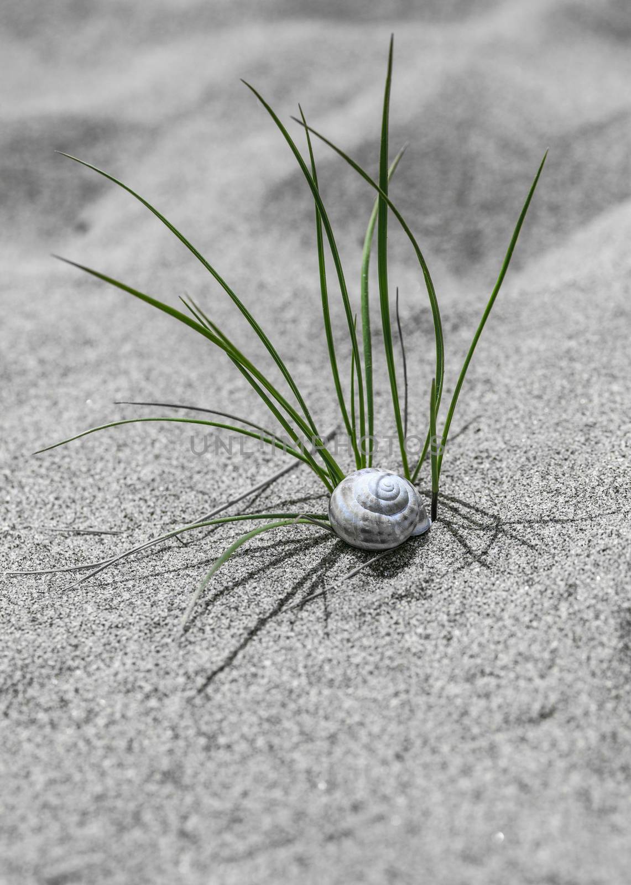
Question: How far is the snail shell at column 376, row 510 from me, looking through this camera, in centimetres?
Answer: 30.8 cm, roughly.

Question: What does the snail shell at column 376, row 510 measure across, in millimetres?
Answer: Somewhere near 27 mm.

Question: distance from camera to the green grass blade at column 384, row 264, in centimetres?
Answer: Its depth is about 30.2 cm.

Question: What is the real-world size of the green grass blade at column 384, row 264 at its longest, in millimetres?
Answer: It's about 115 mm long.

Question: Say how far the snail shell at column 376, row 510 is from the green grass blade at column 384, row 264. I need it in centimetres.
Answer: I get 6.6 cm.

